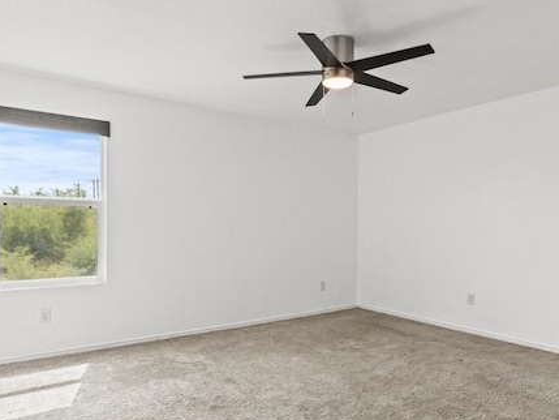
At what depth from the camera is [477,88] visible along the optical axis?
13.7 ft

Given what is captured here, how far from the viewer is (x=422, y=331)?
4.75m

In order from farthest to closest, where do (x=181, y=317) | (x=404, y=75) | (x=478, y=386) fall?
1. (x=181, y=317)
2. (x=404, y=75)
3. (x=478, y=386)

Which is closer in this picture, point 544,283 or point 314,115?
point 544,283

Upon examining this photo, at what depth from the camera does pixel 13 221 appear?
154 inches

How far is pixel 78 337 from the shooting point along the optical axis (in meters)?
4.10

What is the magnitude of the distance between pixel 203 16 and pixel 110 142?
195cm

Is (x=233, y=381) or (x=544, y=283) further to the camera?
(x=544, y=283)

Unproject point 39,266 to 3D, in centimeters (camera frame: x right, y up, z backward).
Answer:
(-211, -50, -402)

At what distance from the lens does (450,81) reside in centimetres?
400

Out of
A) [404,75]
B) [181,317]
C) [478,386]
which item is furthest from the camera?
[181,317]

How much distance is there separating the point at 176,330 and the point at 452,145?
3.60 m

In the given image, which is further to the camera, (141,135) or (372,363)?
(141,135)

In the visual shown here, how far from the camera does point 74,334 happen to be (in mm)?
4078

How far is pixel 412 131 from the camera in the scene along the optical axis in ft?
18.0

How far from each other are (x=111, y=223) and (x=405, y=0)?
3.15 m

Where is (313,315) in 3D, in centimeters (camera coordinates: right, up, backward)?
(43, -133, -564)

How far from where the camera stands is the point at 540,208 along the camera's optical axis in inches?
166

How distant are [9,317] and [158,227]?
148 cm

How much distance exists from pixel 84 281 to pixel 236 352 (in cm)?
156

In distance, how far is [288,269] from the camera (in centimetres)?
554

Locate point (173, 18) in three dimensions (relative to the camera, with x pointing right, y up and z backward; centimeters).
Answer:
(-66, 119, -288)

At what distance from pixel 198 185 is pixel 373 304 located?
2.81 m
